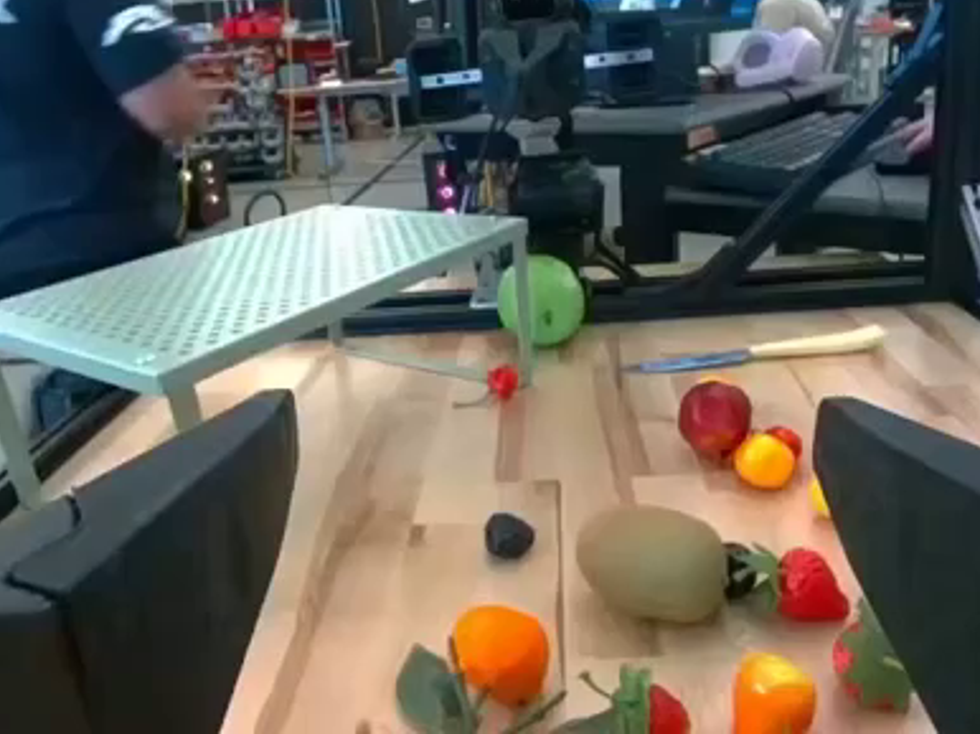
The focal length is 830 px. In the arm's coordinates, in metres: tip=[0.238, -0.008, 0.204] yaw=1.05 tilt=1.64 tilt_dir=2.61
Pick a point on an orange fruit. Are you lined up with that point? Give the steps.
Orange fruit: pixel (503, 646)
Where the gripper would land if it went straight down: below the picture
Gap right in the picture ~ -0.017 m
Gap up in the picture ~ 0.190 m
Picture right, in the arm's axes = (cos(yaw), sin(yaw)) = (cos(1.05), sin(1.05)) = (0.498, 0.867)
Picture up, in the arm's axes = (-sin(yaw), cos(yaw)) = (-0.867, 0.498)
Move = gap right * picture right + gap up * picture up = -0.017 * (0.498, 0.867) + 0.190 * (-0.867, 0.498) = (-0.173, 0.080) m
New position = tip + move = (0.238, -0.008) + (-0.173, 0.080) = (0.065, 0.072) m
Distance to move = sqrt((-0.173)**2 + 0.080**2) = 0.191 m
Lined up (within 0.02 m)? 0.191 >= 0.02, so no
